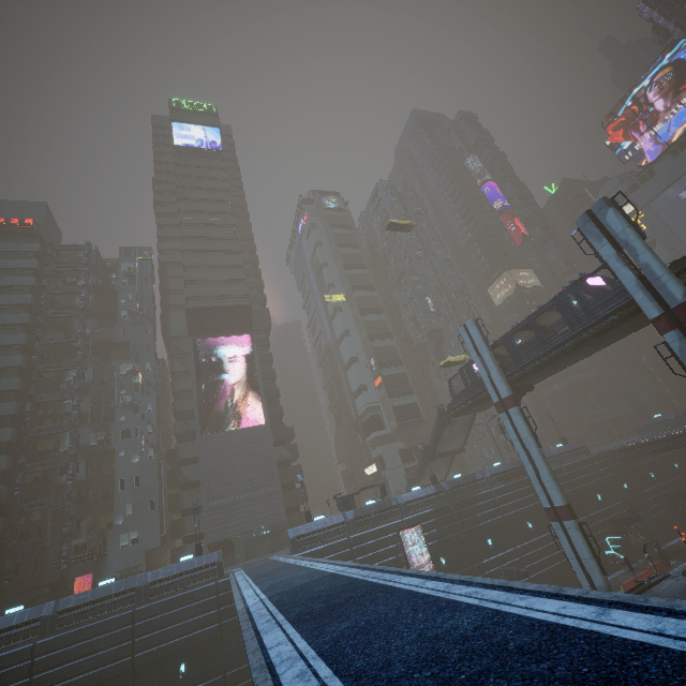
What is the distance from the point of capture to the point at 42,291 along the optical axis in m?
48.2

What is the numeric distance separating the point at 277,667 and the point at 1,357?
171 ft

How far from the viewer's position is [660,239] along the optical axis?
72.4 m

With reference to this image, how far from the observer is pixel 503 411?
30688 millimetres

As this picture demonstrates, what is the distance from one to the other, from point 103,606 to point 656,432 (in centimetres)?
7222

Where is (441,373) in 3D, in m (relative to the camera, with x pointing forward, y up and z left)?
(76.56, -6.82, -21.89)

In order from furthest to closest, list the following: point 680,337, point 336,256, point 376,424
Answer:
point 336,256 → point 376,424 → point 680,337

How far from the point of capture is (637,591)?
21172 mm

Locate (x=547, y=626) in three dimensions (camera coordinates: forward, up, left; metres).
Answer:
(4.71, -3.89, -2.80)

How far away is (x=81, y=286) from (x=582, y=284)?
60.1 metres

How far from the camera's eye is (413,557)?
33.7 m

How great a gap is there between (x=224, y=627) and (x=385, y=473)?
35246 millimetres

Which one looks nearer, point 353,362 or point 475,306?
point 353,362

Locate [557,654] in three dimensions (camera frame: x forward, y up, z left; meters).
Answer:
(4.00, -3.63, -2.51)

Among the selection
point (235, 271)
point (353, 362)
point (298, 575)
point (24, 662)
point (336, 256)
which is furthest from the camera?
point (336, 256)

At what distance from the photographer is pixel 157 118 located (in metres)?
76.3

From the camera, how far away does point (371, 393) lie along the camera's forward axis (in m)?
63.9

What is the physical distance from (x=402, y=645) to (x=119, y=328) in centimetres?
5524

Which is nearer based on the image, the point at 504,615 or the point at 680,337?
the point at 504,615

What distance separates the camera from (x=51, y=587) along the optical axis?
33.0 meters

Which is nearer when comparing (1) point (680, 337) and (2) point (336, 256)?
(1) point (680, 337)

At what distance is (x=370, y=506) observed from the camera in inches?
1409

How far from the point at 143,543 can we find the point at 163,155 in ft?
235
